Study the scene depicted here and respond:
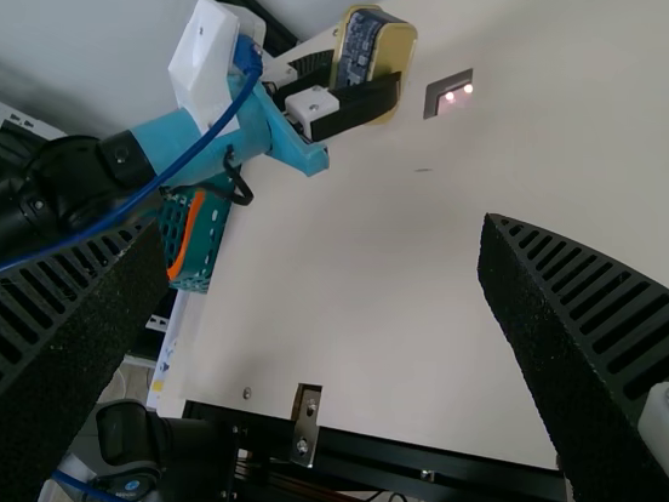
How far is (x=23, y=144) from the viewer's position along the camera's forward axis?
1.236 meters

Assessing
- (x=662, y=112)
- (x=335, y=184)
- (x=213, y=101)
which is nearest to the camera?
(x=213, y=101)

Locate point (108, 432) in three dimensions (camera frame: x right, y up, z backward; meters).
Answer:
(-0.221, -0.177, -0.476)

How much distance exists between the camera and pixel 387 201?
0.555 m

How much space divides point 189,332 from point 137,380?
158.8cm

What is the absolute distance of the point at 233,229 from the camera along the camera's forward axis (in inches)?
30.00

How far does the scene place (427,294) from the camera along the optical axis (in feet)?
1.553

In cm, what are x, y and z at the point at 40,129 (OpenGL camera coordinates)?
(-73.4, 30.4, -119.4)

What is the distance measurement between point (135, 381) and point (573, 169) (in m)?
2.194

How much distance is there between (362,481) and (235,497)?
0.195m

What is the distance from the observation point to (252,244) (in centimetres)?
71.4

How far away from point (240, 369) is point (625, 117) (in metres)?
0.518

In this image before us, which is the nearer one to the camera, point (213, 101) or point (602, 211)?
point (213, 101)

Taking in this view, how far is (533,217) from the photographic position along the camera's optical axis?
424 millimetres

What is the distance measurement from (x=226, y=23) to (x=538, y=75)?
32.4cm

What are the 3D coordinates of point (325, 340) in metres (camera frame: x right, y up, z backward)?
(-0.010, -0.101, -0.547)

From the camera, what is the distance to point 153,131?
1.119 ft

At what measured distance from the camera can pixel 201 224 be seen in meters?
0.751

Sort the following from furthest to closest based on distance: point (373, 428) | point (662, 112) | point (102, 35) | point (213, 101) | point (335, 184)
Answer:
point (102, 35) > point (335, 184) > point (373, 428) > point (662, 112) > point (213, 101)

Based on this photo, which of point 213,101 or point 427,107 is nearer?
point 213,101

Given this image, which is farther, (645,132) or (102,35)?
(102,35)

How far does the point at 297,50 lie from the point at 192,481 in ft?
2.237

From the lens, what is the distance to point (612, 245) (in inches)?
14.60
